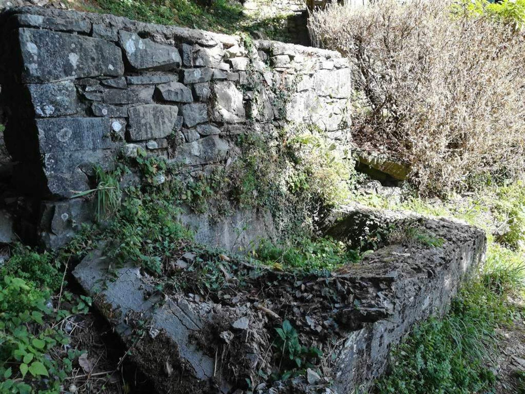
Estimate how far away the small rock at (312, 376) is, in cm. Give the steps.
Opposite edges: (310, 368), (310, 384)
Real size ≈ 8.7 cm
Apparent size = 384 - 368 = 16 px
Focal length ≈ 420 px
Distance from the camera = focal length * real size / apparent size = 420 * 8.7 / 16 = 228.4 cm
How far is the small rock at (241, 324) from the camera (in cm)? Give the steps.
Opposite edges: (231, 323), (248, 323)
Real size ≈ 10.1 cm
Apparent size = 248 - 231 = 17 px
Distance from the camera = focal length * real size / apparent size = 420 * 10.1 / 17 = 249.5 cm
